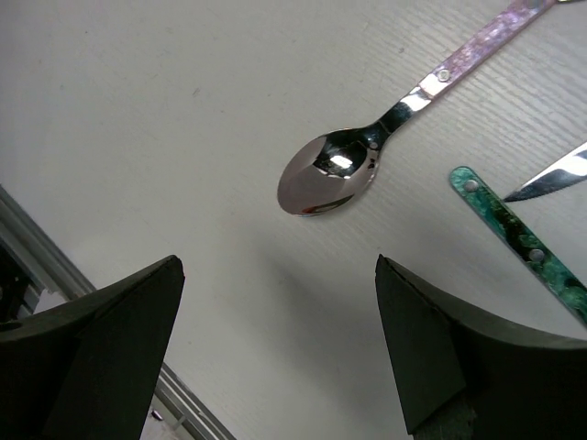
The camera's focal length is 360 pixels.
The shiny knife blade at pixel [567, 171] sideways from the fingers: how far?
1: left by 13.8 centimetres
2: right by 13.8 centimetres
2
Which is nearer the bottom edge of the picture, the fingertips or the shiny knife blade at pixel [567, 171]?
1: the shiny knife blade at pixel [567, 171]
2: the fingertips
2
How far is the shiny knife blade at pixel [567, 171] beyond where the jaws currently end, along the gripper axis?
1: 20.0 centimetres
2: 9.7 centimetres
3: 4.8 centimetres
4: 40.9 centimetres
3
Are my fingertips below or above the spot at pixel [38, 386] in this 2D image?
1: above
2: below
1
